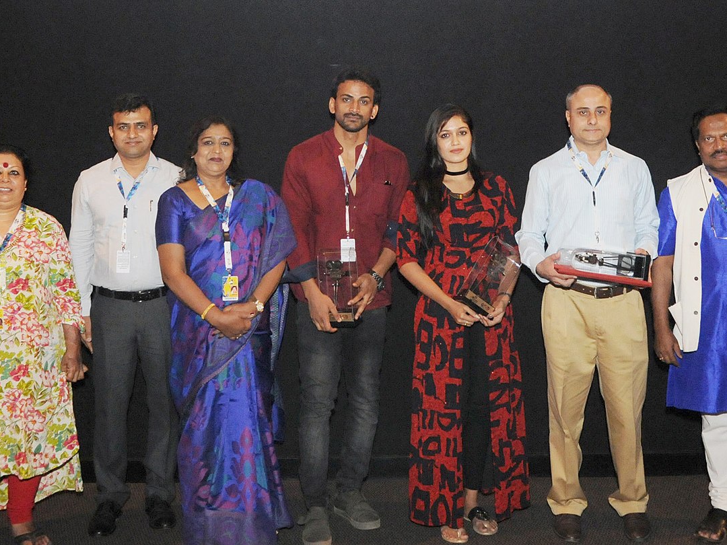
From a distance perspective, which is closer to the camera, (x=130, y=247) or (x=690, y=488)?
(x=130, y=247)

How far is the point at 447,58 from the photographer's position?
13.6 ft

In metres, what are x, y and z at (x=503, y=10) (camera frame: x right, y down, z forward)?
(0.70, -1.32, 4.16)

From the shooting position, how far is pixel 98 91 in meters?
4.04

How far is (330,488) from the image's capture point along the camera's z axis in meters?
3.94

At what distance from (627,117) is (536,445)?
5.85 ft

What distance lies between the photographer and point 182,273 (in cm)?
305

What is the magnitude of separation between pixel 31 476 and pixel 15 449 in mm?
128

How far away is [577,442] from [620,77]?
1899 mm

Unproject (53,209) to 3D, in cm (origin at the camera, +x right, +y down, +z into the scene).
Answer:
(-159, -32, 407)

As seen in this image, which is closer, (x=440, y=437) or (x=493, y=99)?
(x=440, y=437)

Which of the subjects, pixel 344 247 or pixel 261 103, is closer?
pixel 344 247

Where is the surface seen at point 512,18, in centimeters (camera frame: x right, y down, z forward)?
(75, -128, 417)

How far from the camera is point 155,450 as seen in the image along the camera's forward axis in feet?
11.7

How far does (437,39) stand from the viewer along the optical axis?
13.6 feet

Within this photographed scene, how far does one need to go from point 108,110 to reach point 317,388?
1.83 m

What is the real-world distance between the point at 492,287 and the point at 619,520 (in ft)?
4.16

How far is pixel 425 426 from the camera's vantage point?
333 centimetres

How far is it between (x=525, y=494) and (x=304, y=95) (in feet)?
7.13

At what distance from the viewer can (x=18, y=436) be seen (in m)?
3.13

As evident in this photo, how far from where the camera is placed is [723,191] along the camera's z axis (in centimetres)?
353
